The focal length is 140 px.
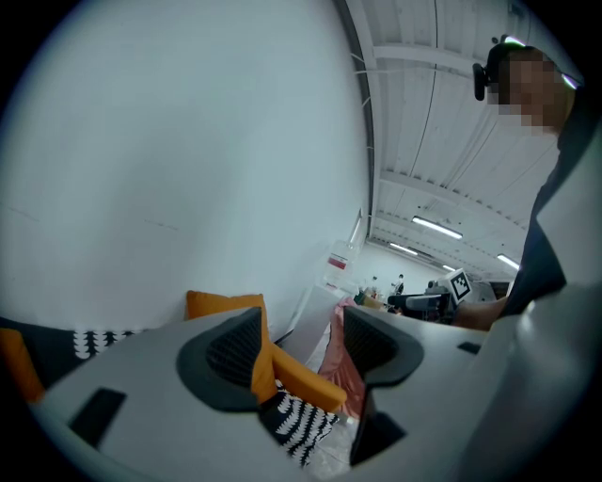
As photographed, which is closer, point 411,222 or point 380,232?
point 411,222

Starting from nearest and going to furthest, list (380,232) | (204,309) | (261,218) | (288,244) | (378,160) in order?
(204,309) < (261,218) < (288,244) < (378,160) < (380,232)

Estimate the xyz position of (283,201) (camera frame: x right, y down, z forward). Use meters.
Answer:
(-0.086, -0.191, 0.685)

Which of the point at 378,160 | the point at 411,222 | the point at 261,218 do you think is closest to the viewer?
the point at 261,218

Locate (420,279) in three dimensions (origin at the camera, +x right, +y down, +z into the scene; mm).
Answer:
(5287, 1707, 5075)

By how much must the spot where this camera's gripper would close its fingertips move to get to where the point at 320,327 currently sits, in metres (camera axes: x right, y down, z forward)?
(0.165, 0.726, 1.047)

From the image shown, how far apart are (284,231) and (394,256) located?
6.707m

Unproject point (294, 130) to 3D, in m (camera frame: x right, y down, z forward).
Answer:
(-0.028, -0.511, 0.563)

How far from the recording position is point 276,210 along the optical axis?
0.660m

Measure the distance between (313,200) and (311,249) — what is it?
1.428 feet

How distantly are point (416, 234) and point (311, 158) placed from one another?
5025 millimetres

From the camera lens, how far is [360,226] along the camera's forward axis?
4.057 meters

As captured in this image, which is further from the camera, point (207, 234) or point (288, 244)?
point (288, 244)

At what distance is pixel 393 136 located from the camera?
1.420 m

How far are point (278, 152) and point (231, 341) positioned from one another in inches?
25.39

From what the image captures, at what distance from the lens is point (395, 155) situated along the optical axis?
171.0 centimetres

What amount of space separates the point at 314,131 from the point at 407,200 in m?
2.916

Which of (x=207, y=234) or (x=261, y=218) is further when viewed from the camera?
(x=261, y=218)

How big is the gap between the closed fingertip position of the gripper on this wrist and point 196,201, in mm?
426

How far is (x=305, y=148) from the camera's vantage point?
0.673 meters

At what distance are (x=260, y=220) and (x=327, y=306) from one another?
97.9 cm

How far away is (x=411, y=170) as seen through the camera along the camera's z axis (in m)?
1.791

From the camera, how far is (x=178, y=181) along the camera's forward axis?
0.288 meters

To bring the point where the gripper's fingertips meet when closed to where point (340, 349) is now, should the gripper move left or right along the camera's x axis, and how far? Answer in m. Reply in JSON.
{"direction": "right", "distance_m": 0.209}

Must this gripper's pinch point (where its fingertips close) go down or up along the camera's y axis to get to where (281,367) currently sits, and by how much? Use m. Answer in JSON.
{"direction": "down", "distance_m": 0.547}

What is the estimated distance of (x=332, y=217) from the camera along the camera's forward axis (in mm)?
1371

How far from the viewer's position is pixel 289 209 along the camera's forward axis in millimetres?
747
